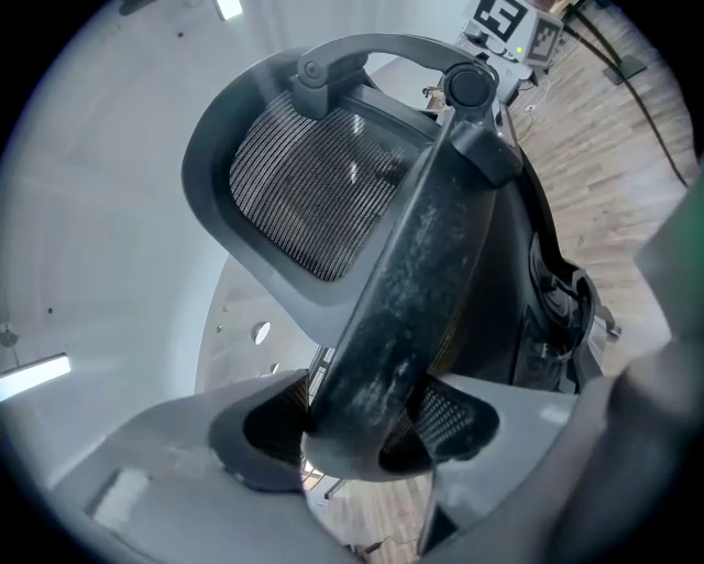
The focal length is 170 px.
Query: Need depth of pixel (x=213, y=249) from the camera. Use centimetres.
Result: around 132.4 cm
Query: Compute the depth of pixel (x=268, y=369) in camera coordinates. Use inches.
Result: around 231.8 in
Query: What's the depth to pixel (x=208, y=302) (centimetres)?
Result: around 132.6 cm
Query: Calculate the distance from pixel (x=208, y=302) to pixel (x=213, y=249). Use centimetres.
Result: around 52.5 cm
